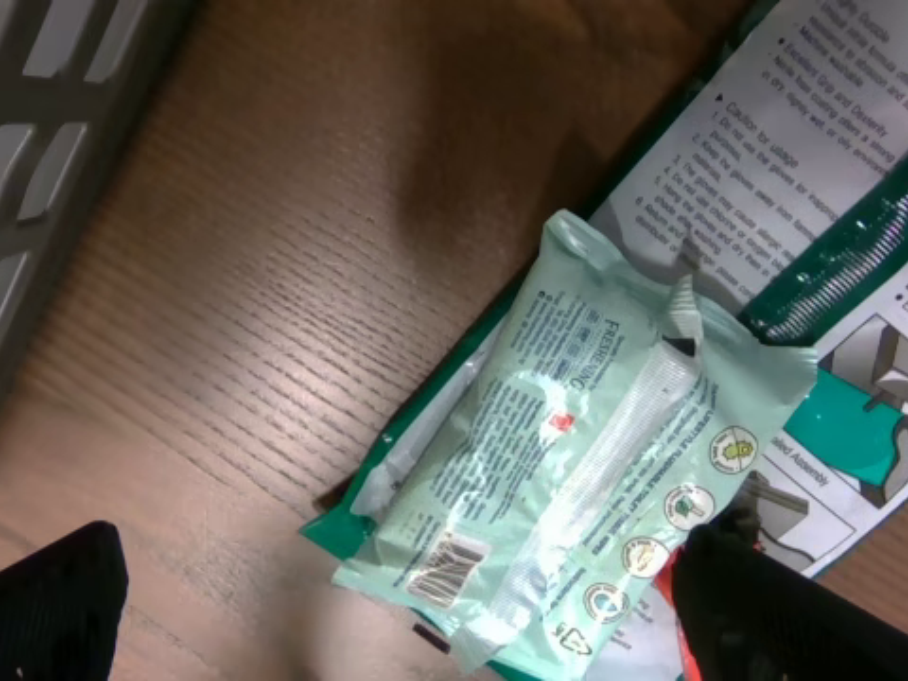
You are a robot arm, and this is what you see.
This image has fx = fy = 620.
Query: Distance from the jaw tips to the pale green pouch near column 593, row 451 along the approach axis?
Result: 6.5 centimetres
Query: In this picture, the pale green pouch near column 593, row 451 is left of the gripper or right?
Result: Right
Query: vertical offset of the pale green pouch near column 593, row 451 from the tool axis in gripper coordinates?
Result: Down: 2.7 centimetres
